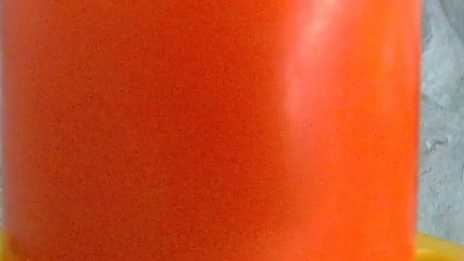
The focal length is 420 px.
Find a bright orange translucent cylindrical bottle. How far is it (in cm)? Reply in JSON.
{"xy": [211, 7], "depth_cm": 4.3}
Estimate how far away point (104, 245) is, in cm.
4.6
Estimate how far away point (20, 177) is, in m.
0.05
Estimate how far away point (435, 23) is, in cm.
44.1
